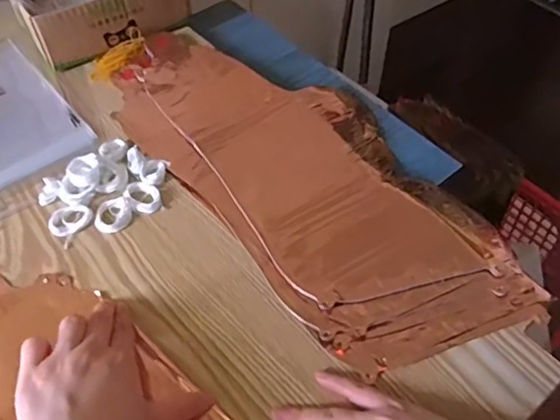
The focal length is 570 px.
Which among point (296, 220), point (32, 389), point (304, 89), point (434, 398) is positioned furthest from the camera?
point (304, 89)

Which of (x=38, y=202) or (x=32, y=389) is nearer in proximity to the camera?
(x=32, y=389)

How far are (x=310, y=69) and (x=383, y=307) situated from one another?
1.101 feet

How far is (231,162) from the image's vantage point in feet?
1.84

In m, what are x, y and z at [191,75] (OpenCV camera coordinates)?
(-0.098, -0.150, 0.630)

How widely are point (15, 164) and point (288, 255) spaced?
0.970ft

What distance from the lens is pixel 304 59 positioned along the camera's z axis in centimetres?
69.9

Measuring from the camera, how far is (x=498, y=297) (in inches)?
18.70

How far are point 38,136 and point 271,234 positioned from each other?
27.6 cm

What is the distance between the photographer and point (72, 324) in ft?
1.34

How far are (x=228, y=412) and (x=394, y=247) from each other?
204 millimetres

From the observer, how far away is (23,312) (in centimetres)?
46.8

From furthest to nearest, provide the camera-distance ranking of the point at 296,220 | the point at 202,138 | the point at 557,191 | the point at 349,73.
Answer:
the point at 557,191
the point at 349,73
the point at 202,138
the point at 296,220

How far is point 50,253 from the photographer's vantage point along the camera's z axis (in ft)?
1.65

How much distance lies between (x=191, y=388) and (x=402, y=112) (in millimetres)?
642

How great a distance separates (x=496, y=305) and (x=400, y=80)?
3.940 ft

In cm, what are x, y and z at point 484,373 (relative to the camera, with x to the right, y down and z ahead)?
(15.8, 12.6, 43.6)

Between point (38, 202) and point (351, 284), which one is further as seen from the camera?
point (38, 202)

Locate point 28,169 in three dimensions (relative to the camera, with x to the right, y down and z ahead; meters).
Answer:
(-0.250, -0.040, 0.565)

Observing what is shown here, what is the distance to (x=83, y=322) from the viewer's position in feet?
1.37

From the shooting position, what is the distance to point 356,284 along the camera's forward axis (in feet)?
1.60

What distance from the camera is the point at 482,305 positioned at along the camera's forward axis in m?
0.47

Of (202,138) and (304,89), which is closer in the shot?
(202,138)
